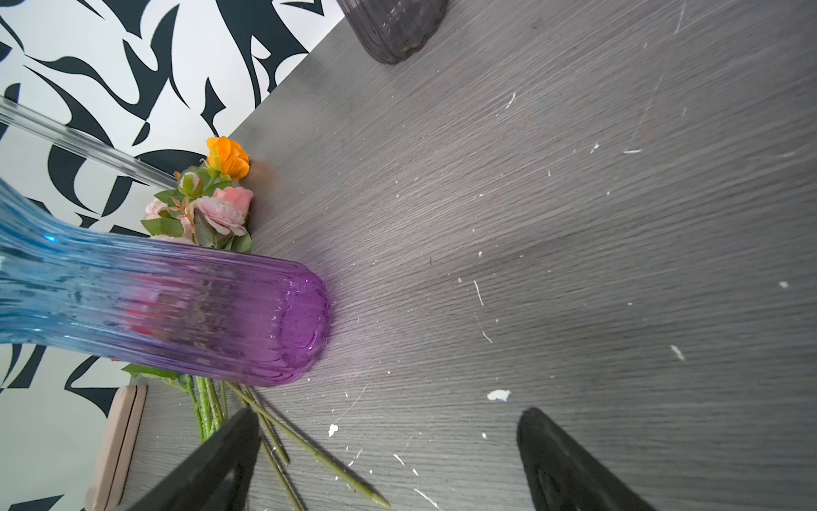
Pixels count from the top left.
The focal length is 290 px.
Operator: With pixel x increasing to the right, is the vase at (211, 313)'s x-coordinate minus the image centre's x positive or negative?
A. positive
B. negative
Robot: B.
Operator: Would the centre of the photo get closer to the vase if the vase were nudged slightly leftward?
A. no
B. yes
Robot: A.
